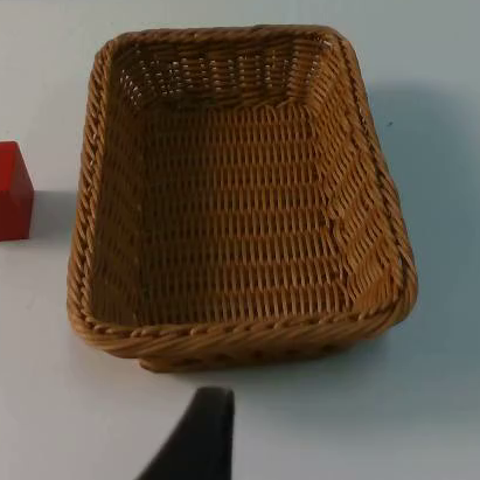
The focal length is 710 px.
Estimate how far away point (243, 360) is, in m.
0.443
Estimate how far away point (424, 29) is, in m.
0.696
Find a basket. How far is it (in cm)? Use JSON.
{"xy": [241, 193], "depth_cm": 54.7}
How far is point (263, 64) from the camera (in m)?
0.591
